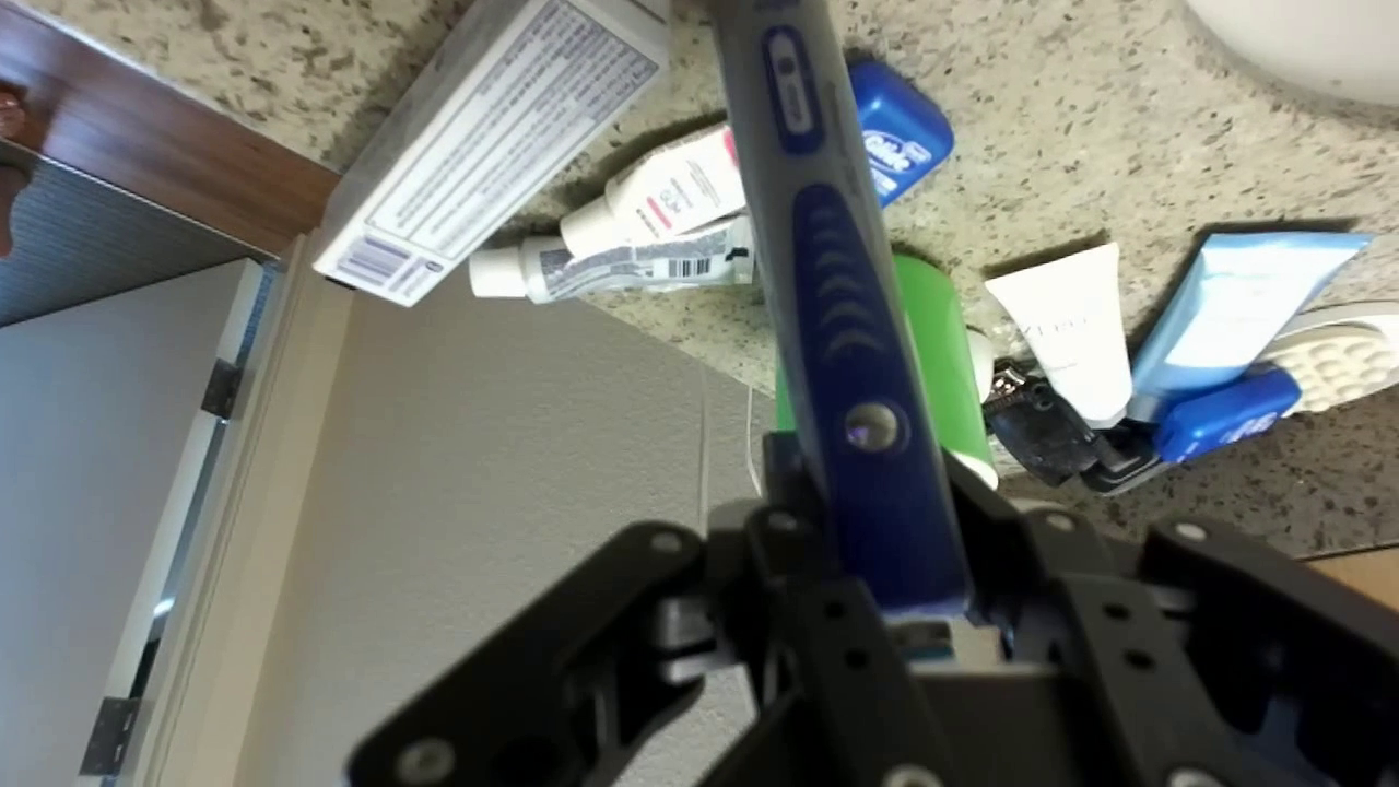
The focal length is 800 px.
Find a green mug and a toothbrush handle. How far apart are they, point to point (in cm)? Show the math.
Green mug: pixel (925, 285), depth ≈ 27.1 cm
Toothbrush handle: pixel (871, 455), depth ≈ 13.6 cm
Gap across the image ≈ 6.6 cm
Depth gap = 27.1 − 13.6 = 13.5 cm
Straight-line distance = √(gap across the image² + depth gap²) = √(6.6² + 13.5²) = 15.0 cm
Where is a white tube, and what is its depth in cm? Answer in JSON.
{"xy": [1056, 296], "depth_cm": 29.9}
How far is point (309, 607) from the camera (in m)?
1.31
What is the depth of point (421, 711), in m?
0.09
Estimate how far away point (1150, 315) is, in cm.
33.2
